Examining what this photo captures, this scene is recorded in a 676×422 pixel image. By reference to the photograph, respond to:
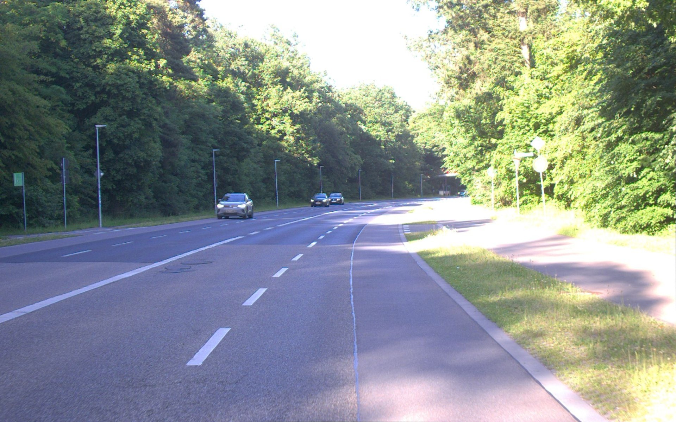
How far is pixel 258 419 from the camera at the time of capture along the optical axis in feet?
28.2

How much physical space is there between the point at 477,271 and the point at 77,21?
161ft

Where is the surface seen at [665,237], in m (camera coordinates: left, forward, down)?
(-8.84, 32.33, 0.81)

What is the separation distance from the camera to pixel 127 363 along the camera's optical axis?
1116cm

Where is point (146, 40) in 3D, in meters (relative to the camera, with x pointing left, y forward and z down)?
(11.31, 72.21, -9.92)

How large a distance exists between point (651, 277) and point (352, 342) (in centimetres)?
981

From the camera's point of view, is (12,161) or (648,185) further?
(12,161)

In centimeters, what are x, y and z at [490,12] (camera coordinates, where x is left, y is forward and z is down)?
(-924, 7183, -1150)

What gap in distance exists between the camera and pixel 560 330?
13.7m

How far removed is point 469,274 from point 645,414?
1457 cm

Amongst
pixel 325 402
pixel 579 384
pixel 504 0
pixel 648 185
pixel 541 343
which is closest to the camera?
pixel 325 402

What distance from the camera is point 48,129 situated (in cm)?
6039

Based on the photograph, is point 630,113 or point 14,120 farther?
point 14,120

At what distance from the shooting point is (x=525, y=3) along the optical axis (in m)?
71.4

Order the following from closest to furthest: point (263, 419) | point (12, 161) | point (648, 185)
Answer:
point (263, 419) < point (648, 185) < point (12, 161)

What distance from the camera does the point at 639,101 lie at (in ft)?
114

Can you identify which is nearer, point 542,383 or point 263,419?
point 263,419

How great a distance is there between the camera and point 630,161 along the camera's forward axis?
36247 mm

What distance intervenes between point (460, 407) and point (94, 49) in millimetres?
62976

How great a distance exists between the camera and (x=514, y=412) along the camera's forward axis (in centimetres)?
885

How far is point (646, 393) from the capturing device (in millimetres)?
9458

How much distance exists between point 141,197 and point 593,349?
6440 centimetres

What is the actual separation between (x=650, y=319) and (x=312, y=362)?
4777 mm
